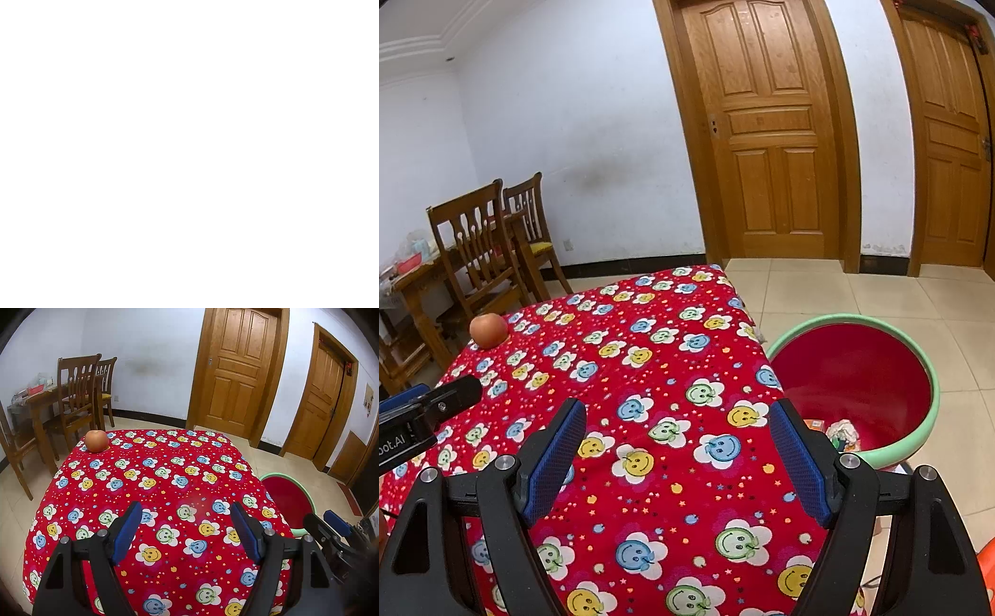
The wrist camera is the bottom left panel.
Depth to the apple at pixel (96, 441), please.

347 mm

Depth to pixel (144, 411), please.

1859 mm

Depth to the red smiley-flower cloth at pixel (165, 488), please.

299 mm

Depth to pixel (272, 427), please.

1555 mm

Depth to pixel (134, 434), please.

471 mm

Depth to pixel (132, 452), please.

388 mm

